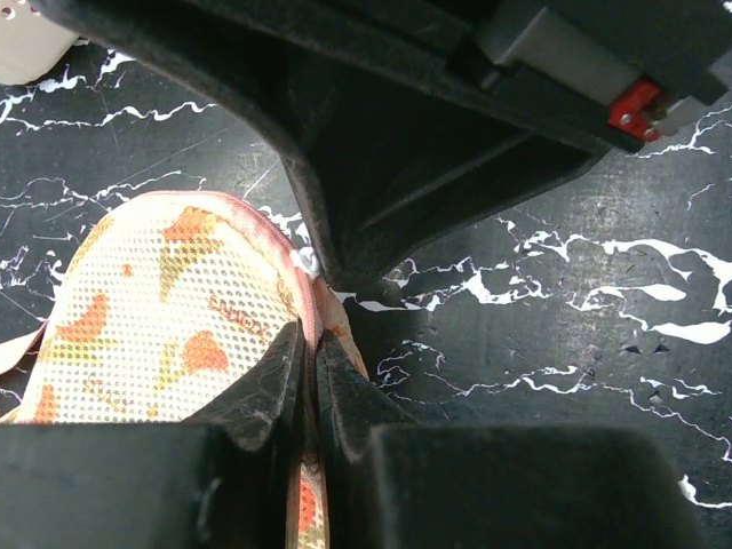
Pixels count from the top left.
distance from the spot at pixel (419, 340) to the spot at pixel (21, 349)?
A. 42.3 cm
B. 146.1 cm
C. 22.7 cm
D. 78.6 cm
C
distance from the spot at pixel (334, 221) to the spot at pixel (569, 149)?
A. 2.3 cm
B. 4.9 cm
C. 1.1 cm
B
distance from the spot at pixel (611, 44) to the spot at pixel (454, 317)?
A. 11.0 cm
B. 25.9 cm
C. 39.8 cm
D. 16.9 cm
D
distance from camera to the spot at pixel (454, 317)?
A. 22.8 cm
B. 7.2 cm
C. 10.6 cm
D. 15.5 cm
A
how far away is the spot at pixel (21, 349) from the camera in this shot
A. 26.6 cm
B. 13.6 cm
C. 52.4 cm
A
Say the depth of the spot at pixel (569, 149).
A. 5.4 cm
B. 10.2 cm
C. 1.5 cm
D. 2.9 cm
B
